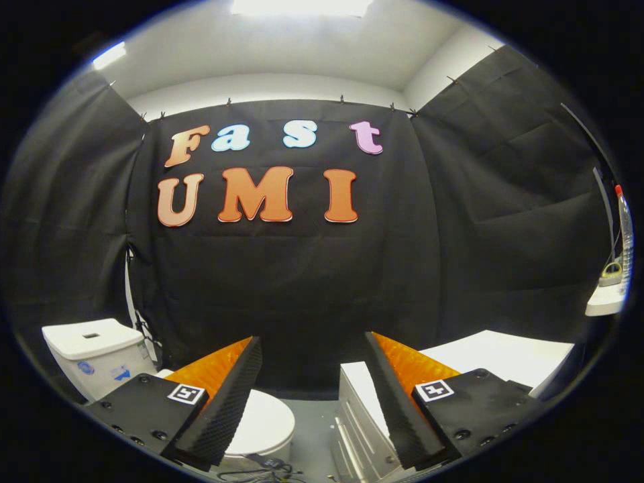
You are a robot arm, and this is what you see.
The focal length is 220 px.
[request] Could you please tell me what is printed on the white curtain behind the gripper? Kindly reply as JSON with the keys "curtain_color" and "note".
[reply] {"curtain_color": "black", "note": "The curtain is black rather than white, and the colourful letters on it read 'Fast UMI'."}
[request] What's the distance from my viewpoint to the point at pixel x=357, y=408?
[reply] 28.3 centimetres
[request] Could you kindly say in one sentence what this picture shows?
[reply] This wide-angle view shows a two-fingered gripper in front of dark fabric decorated with large letters, with several white objects below.
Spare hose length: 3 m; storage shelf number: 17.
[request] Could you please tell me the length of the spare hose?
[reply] The spare hose is 3 m long.
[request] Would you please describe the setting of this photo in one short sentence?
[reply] It is an indoor space enclosed by dark fabric, with a pale ceiling and bright lights overhead.
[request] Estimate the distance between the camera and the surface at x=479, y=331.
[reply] 78.8 centimetres
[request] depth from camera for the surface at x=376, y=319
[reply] 102.0 centimetres
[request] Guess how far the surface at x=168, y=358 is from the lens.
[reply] 106.8 centimetres
